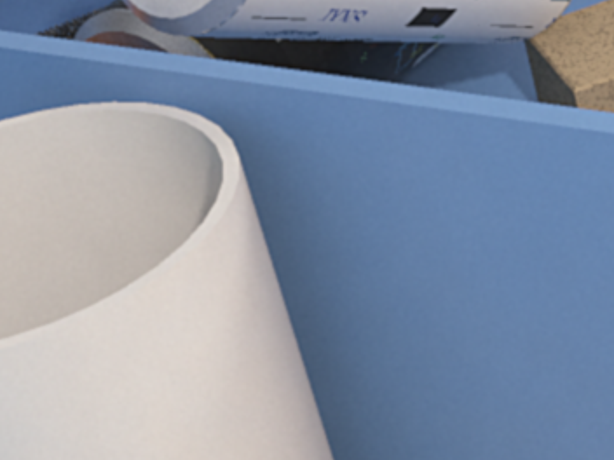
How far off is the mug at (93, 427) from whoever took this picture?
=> About 40cm.
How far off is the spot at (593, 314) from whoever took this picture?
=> About 41cm.
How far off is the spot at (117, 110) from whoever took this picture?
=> About 46cm.
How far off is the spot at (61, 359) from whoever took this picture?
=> About 39cm.
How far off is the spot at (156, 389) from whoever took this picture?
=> About 40cm.
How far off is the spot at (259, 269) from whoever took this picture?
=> About 42cm.
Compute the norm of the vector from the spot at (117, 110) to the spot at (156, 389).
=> About 8cm.
